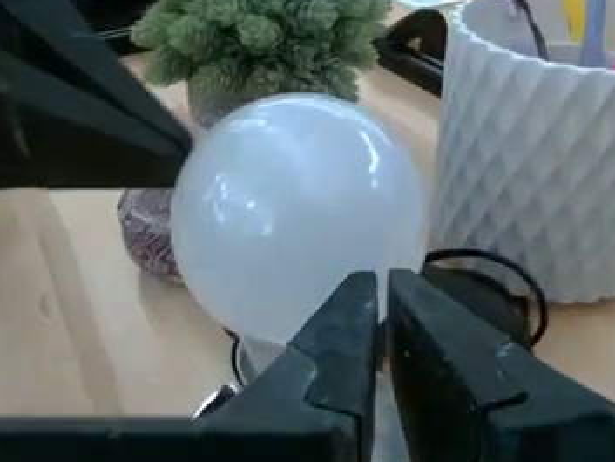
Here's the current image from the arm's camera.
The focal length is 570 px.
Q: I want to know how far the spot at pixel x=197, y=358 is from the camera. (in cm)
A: Approximately 25.1 cm
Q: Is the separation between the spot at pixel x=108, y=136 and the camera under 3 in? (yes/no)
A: No
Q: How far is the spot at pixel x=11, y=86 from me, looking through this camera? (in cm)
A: Approximately 11.5 cm
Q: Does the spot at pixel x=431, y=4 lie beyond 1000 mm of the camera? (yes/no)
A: No
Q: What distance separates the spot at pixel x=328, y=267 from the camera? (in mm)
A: Approximately 116 mm
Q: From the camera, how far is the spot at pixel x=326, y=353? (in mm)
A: Approximately 75 mm
